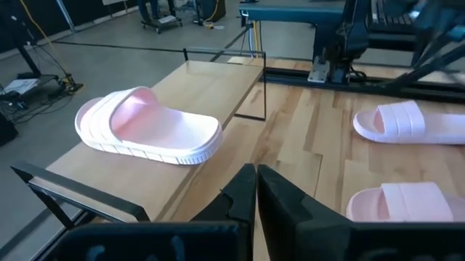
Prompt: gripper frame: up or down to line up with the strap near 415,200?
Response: For pointing at the strap near 415,200, the required vertical shift in the end effector's frame is down.

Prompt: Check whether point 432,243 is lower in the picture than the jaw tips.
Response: Yes.

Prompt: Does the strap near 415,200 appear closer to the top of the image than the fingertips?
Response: No.

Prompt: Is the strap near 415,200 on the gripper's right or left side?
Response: My answer: right.

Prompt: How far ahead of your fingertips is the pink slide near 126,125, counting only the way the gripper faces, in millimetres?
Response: About 226 millimetres along the axis.

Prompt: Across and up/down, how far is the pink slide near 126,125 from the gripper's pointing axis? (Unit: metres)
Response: The alignment correction needed for the pink slide near 126,125 in the end effector's frame is 0.167 metres left and 0.051 metres down.

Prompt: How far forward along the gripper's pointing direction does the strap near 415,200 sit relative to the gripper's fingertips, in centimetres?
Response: I'd say 19.2 centimetres.

